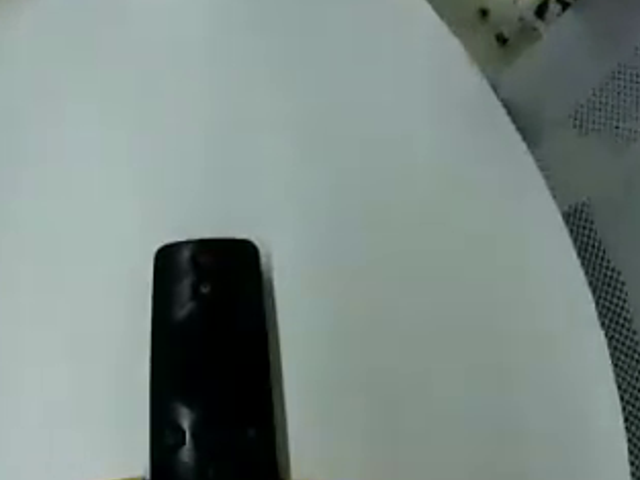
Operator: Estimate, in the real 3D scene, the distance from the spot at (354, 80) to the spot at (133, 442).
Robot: ~20.6 centimetres
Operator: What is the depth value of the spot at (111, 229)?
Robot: ~15.7 centimetres
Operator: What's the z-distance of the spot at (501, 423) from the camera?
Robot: ~14.0 centimetres
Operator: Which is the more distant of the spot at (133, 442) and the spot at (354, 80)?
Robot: The spot at (354, 80)
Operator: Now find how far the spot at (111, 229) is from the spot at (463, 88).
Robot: ~21.2 centimetres
